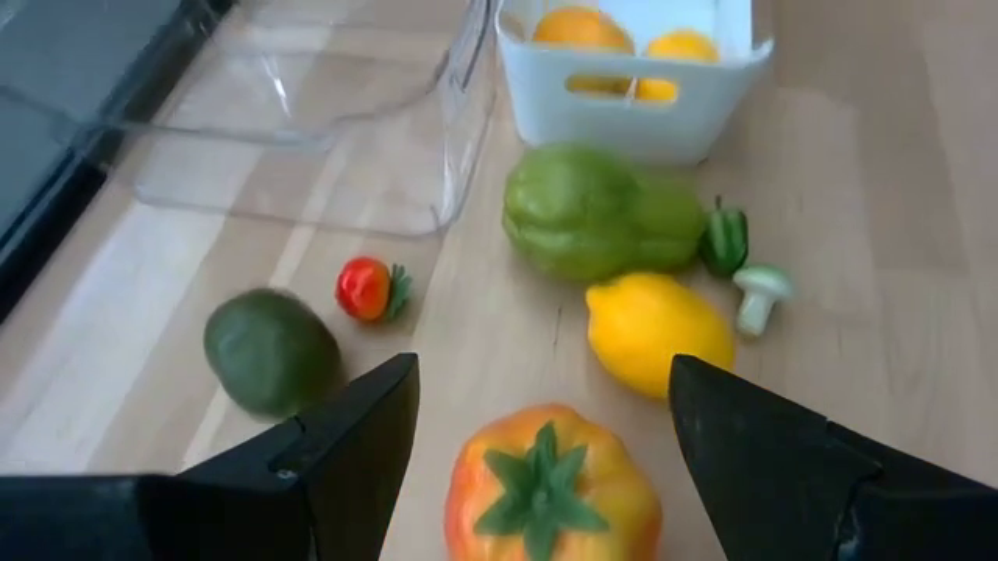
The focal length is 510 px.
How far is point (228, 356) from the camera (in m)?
0.223
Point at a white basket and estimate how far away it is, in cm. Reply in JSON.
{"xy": [633, 108], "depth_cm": 27.0}
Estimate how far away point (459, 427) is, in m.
0.245
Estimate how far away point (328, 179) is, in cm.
32.2
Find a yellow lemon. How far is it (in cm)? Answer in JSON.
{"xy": [658, 331], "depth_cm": 21.4}
